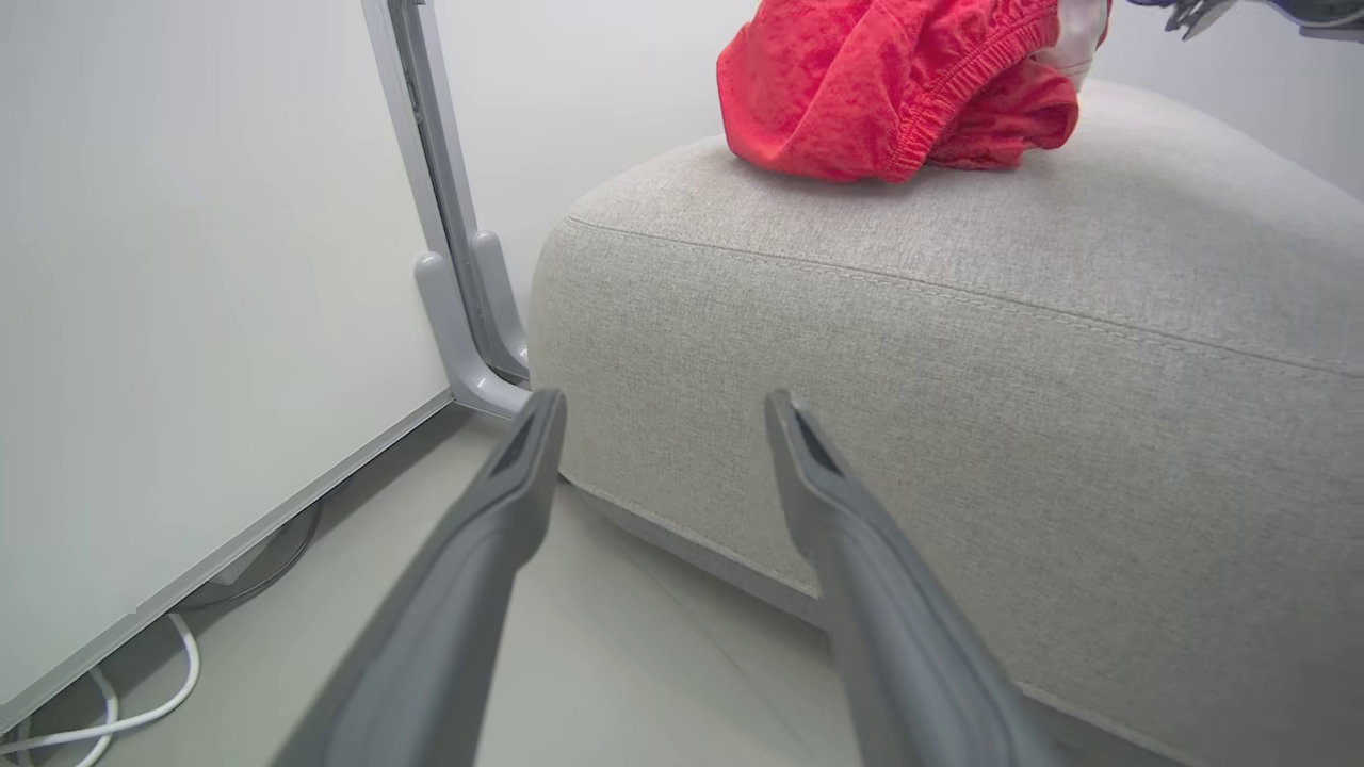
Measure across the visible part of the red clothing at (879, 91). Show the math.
Actual span ≈ 21.0 cm
Edges: (718, 91), (1078, 91)
Span in the image = 1078 − 718 = 360 px
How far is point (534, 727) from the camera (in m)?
0.40
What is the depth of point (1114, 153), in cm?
31.9
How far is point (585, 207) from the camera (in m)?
0.38
